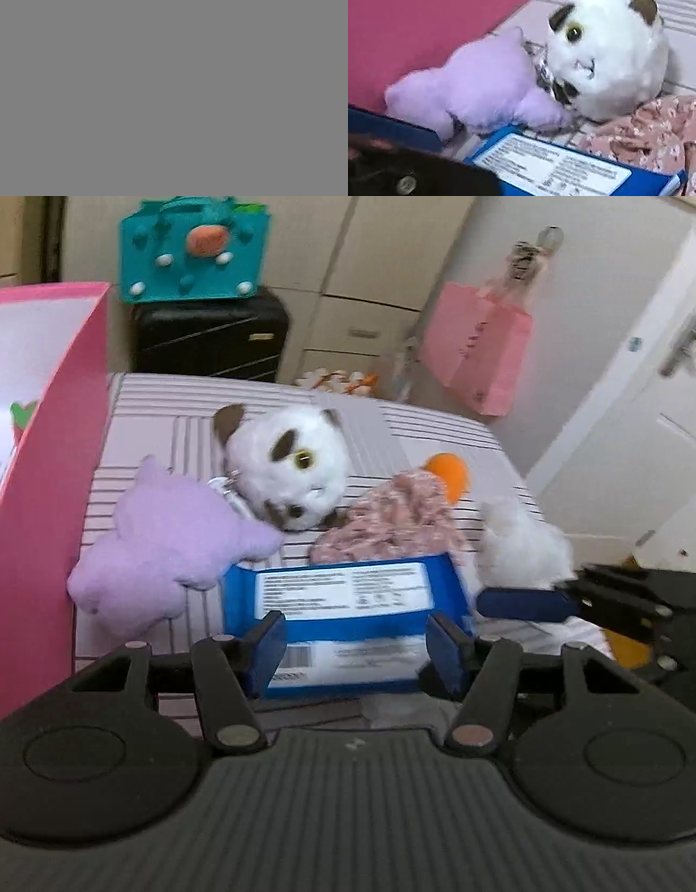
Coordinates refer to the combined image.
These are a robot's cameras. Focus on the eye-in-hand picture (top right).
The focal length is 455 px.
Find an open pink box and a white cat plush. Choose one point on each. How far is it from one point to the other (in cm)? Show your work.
Open pink box: at (385, 4), depth: about 26.6 cm
White cat plush: at (608, 59), depth: about 23.0 cm
Offset in the image plane: about 14.6 cm
Depth offset = 26.6 - 23.0 = 3.6 cm
Distance = sqrt(offset in the image plane^2 + depth offset^2) = sqrt(14.6^2 + 3.6^2) = 15.0 cm
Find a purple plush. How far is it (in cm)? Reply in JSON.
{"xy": [475, 84], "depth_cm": 26.6}
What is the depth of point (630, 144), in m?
0.216
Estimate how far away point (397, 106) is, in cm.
27.4
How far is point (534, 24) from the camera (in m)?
0.364
